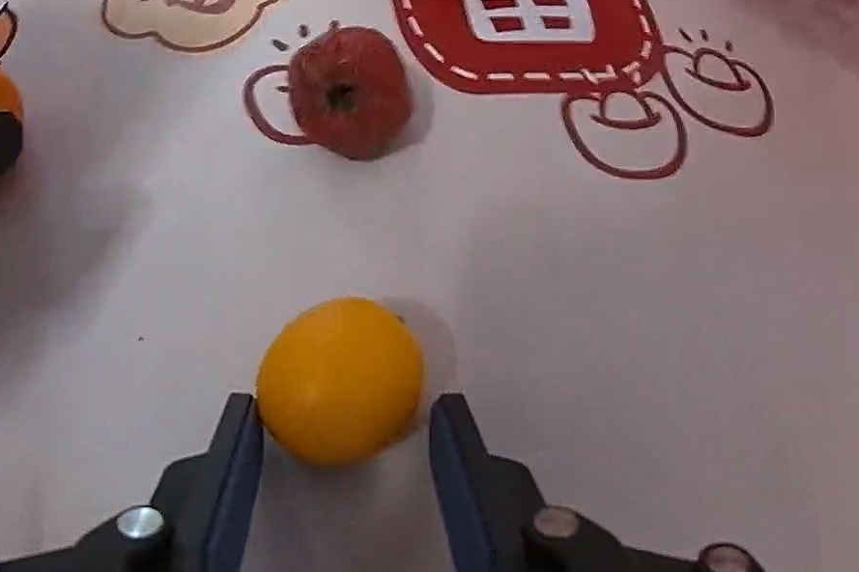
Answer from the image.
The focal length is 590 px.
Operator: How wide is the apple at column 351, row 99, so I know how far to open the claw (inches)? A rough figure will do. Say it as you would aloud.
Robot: one inch
